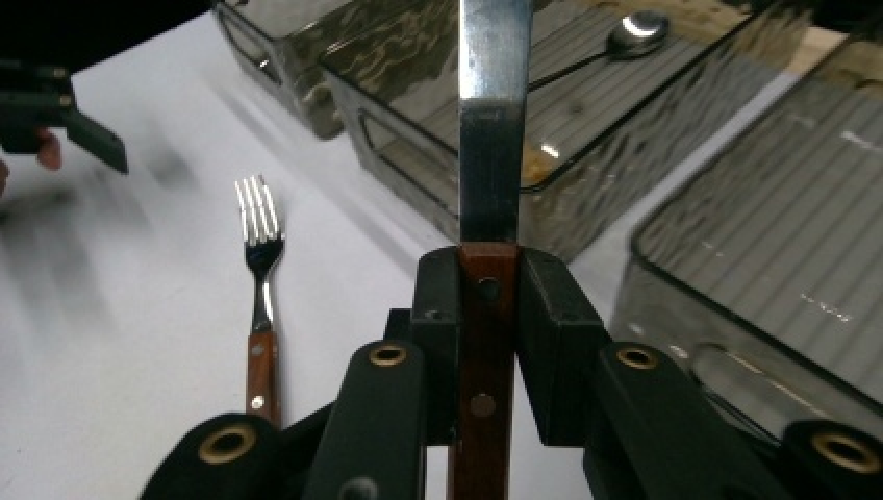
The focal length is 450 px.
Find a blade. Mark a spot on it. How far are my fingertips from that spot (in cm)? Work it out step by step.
Where the fingertips would meet: at (476, 285), depth ≈ 11.2 cm
Blade: at (494, 19), depth ≈ 8.2 cm
Ahead = object depth - fingertip depth = 8.2 - 11.2 = -3.0 cm
Right of the fingertips ≈ 0.1 cm
Down from the fingertips ≈ -5.0 cm
Distance = √(ahead² + right² + down²) = √((-3.0)² + 0.1² + (-5.0)²) = 5.8 cm
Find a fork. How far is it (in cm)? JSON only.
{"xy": [261, 228], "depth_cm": 27.8}
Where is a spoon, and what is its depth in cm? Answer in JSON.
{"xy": [636, 36], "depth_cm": 31.1}
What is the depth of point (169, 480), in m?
0.050
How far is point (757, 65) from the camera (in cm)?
24.6
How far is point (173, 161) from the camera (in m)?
0.332
